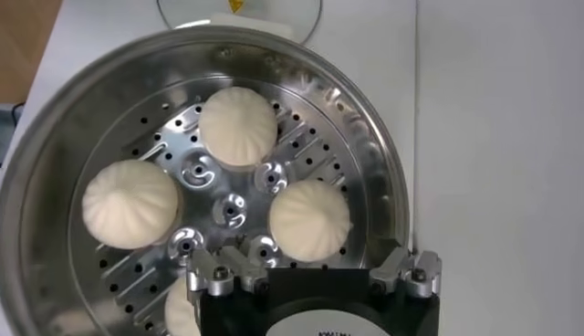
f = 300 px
further back: point x=437, y=192 or point x=50, y=164 = Point x=437, y=192.
point x=354, y=147 depth estimate = 31.4 centimeters.
point x=509, y=302 camera range = 46.6 centimeters.
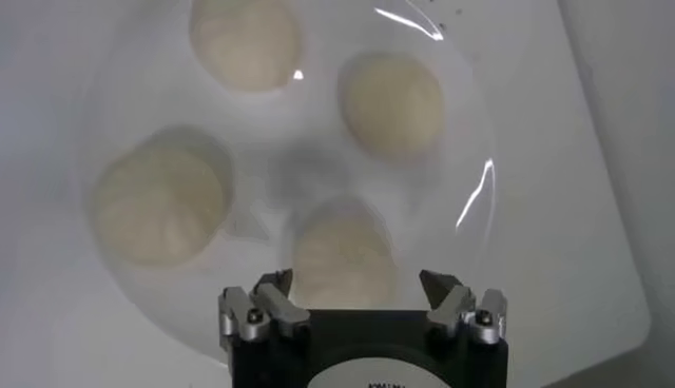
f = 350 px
point x=367, y=299 depth estimate = 27.5 centimeters.
point x=98, y=361 camera range = 23.5 centimeters.
